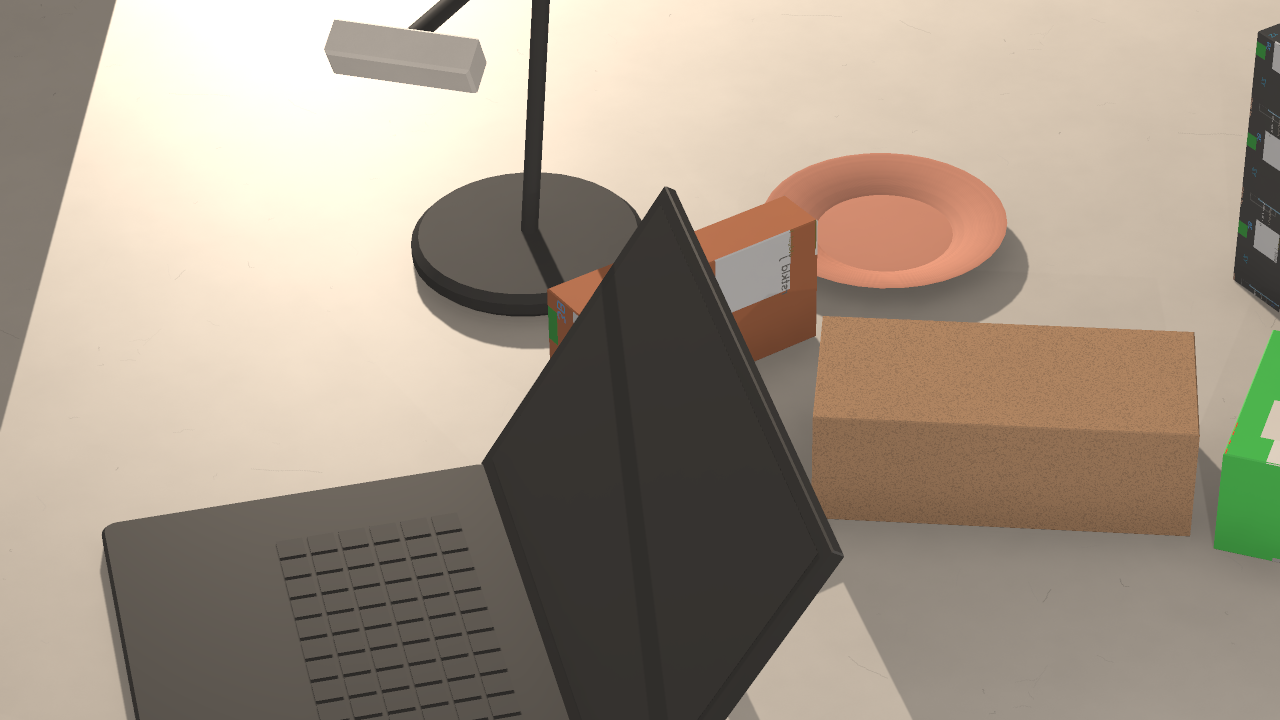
Input: Distance of the plate at column 896, row 219 from the lens? (in m)
Output: Around 2.37 metres.
Input: What is the Euclidean distance between the box at column 1006, row 425 and the plate at column 896, row 219? (in m)
Output: About 0.34 metres apart.
Input: What's the distance from my viewpoint to the point at column 769, row 284? (in m)
Output: Close to 2.22 metres.
Input: How far apart, point to point, are the point at column 1206, row 138 and the point at column 769, row 284? (in m)
Output: My estimate is 0.41 metres.
Input: The point at column 1206, row 138 vs the box at column 1006, row 425, which is nearer the lens?
Output: The closer one is the box at column 1006, row 425.
Input: Straight-line distance, the point at column 443, row 656 to the point at column 169, row 537? (in m)
Output: Straight line: 0.21 metres.
